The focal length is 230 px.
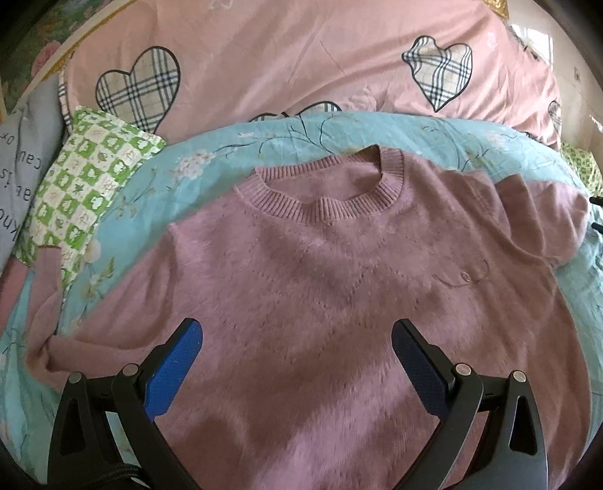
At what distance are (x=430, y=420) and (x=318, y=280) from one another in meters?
0.146

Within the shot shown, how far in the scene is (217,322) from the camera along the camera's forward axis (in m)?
0.183

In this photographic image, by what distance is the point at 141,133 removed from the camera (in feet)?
1.109

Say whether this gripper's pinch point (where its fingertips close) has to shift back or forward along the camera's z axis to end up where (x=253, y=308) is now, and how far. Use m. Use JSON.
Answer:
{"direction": "forward", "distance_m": 0.060}

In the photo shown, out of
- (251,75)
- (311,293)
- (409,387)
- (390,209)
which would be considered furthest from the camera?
(251,75)

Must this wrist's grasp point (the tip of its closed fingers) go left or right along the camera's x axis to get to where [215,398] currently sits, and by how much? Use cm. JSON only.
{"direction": "left", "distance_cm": 5.8}

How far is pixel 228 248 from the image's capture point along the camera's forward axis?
0.229 m

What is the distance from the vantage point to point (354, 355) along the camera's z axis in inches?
5.73

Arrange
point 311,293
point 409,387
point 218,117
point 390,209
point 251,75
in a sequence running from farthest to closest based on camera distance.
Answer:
point 218,117
point 251,75
point 390,209
point 311,293
point 409,387

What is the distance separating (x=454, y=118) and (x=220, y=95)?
0.482 m

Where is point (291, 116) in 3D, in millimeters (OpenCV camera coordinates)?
(-11, -252, 373)

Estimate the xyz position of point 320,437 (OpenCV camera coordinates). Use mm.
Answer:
(14, 109, 107)

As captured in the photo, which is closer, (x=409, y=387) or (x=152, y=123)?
(x=409, y=387)

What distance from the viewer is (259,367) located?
0.156 meters

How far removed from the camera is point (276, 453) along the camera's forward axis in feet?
0.314

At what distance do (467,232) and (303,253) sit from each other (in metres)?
0.183

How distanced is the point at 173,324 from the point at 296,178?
8.00 inches

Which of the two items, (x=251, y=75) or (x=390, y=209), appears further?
(x=251, y=75)

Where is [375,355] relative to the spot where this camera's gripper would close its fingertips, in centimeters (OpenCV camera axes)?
(5.3, 3.3, 0.9)

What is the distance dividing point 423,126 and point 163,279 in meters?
0.459

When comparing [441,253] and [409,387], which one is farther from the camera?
[441,253]

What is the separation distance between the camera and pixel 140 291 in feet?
0.693

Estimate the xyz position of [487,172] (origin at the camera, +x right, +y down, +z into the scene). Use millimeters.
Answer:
(309, -133, 267)

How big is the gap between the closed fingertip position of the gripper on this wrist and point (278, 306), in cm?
6.0

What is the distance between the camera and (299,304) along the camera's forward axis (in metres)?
0.187

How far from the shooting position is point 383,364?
134mm

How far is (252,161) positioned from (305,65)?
0.650ft
